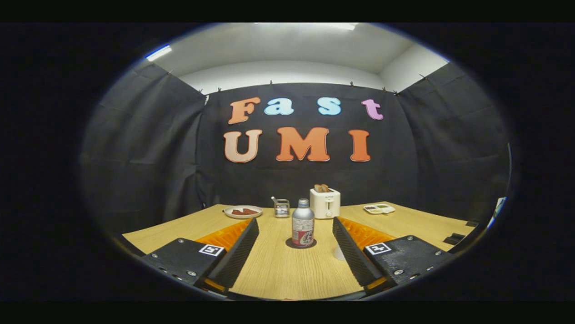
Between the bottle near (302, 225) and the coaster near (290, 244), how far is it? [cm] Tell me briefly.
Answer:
Around 10.7 cm, point to point.
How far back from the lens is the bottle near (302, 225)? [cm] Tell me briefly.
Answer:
Roughly 37.1 cm from the viewpoint.
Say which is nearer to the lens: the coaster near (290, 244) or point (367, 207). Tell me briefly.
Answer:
That would be the coaster near (290, 244).
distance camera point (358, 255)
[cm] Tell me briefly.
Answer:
Somewhere near 6.6 cm.
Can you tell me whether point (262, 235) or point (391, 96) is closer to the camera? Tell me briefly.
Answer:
It's point (262, 235).
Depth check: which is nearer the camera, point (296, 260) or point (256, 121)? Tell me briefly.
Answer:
Pretty sure it's point (296, 260).
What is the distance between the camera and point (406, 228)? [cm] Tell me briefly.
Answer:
Close to 37.9 cm.
